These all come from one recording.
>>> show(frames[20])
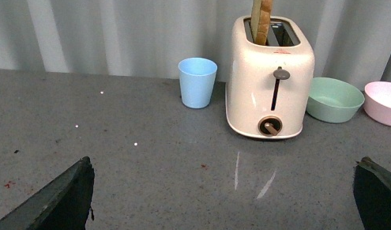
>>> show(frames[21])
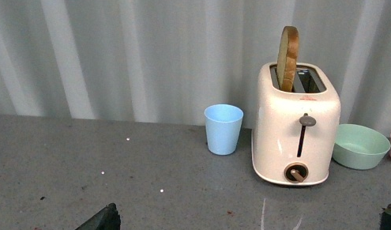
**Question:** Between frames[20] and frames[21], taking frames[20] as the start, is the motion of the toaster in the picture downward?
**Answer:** yes

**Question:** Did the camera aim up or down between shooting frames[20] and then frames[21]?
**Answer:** up

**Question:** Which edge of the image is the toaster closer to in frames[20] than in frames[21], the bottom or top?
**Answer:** top

